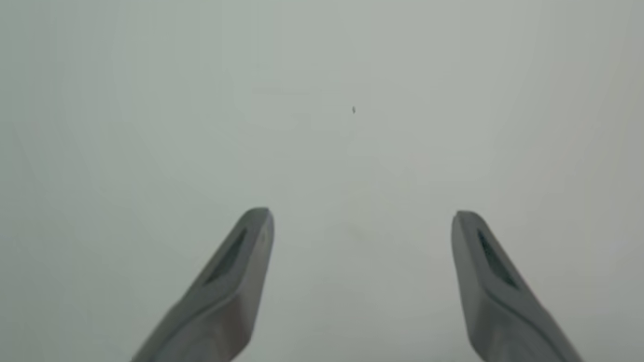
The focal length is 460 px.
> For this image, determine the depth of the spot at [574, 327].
438 mm
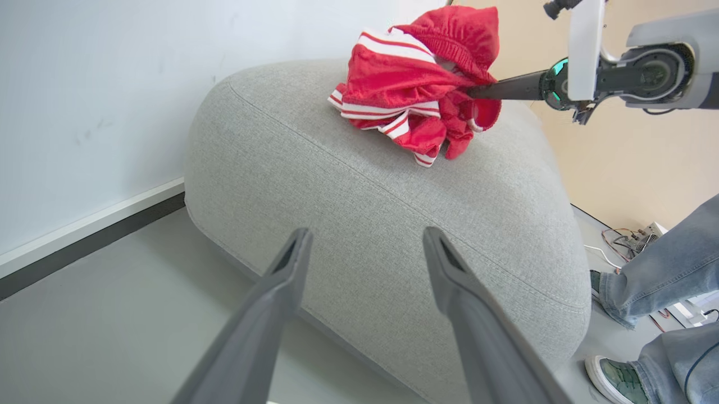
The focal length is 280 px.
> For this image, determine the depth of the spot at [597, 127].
1332 mm
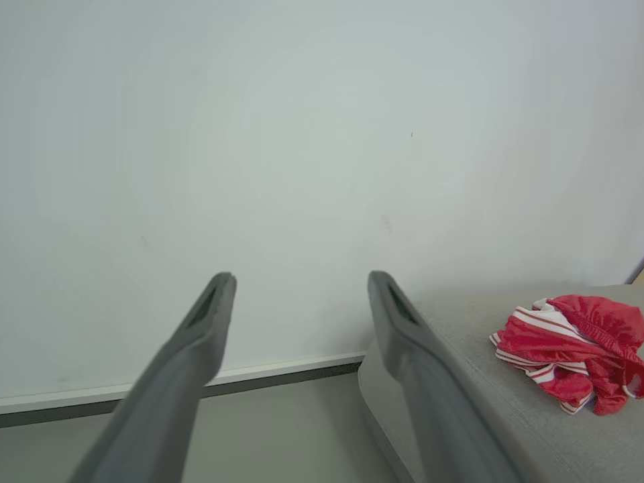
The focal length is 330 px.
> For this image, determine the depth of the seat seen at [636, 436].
421 mm
